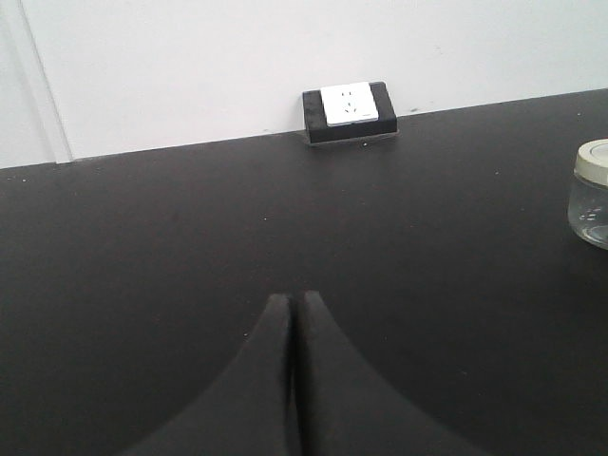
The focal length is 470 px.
teleop check: sideways distance from claw to the cream-white lid seen at <592, 161>, in m? A rough figure will do. -> I'd say 0.25 metres to the right.
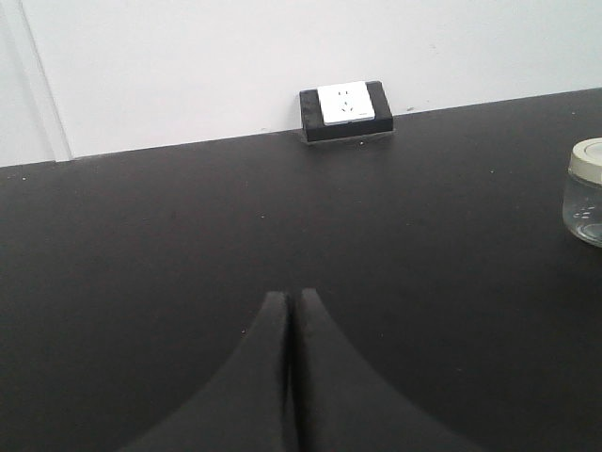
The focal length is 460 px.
teleop check: sideways distance from claw to the cream-white lid seen at <586, 159>, in m? A rough figure will do. -> I'd say 0.25 metres to the right.
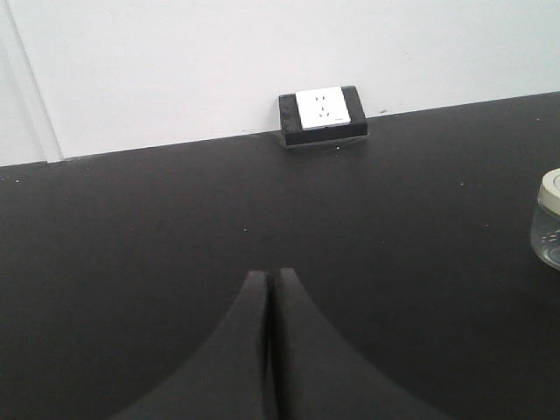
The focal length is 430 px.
teleop check: sideways distance from claw to the cream-white lid seen at <547, 200>, in m? A rough figure will do. -> I'd say 0.25 metres to the right.
